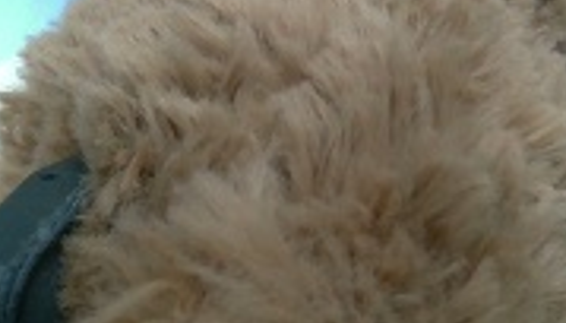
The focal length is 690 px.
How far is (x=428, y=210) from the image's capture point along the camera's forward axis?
0.072 metres

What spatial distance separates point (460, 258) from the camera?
0.071 m

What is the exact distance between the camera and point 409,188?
0.072 m

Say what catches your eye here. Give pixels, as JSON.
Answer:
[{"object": "brown fur", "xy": [317, 90]}]

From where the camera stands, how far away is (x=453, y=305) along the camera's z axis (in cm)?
7.0

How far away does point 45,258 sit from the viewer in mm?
75
